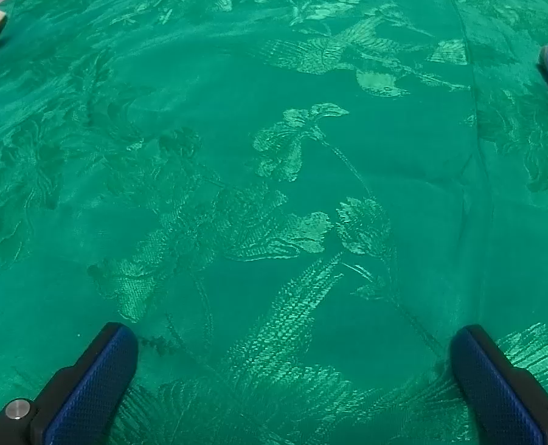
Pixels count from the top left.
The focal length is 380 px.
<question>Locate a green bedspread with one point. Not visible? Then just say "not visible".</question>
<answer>(236,197)</answer>
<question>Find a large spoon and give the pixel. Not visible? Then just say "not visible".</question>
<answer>not visible</answer>
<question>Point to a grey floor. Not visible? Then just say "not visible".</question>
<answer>not visible</answer>
